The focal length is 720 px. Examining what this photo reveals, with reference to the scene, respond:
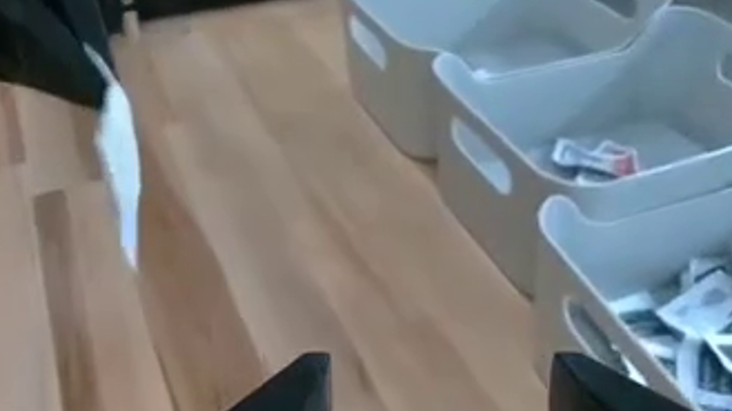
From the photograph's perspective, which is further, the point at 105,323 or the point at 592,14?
the point at 592,14

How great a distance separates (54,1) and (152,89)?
0.287 meters

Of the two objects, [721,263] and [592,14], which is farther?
[592,14]

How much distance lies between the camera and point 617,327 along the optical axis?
24.6 cm

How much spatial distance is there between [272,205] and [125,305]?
0.347 feet

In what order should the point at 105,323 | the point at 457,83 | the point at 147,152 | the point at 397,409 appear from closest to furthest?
the point at 397,409
the point at 105,323
the point at 457,83
the point at 147,152

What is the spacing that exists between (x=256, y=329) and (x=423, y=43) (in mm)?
284

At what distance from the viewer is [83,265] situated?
1.281 ft

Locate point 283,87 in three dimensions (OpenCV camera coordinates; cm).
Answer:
(-6.0, -8.6, 54.3)

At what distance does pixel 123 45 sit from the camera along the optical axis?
0.598m

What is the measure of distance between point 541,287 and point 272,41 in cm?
37.7

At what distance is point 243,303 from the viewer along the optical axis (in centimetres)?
36.7

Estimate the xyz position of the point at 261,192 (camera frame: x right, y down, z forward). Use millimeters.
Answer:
(-63, -7, 441)

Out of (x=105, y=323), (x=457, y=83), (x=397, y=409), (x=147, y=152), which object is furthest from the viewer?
(x=147, y=152)

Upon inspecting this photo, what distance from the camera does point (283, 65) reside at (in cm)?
57.2

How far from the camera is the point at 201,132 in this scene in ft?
1.626

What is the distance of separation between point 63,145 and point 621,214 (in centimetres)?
35.4

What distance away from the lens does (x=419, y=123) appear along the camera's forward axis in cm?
44.3

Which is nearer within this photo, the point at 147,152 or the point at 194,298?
the point at 194,298

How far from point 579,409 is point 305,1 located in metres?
0.622

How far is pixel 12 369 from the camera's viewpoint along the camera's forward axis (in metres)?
0.334

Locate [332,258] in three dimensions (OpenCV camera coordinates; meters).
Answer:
(-0.018, 0.029, 0.393)

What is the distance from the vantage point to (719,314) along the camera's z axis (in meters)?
0.333
